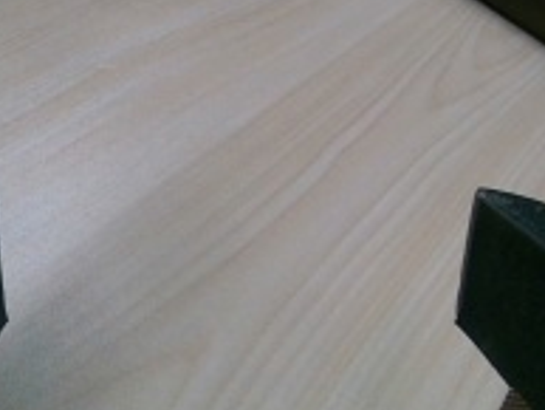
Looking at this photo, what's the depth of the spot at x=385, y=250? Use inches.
7.7 inches
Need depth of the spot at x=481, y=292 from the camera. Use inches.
3.8 inches
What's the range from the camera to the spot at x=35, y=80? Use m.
0.162 meters
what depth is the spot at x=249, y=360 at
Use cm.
15.5 centimeters
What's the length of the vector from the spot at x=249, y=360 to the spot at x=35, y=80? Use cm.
9.5 centimeters
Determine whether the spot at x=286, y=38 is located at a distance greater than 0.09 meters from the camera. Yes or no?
yes
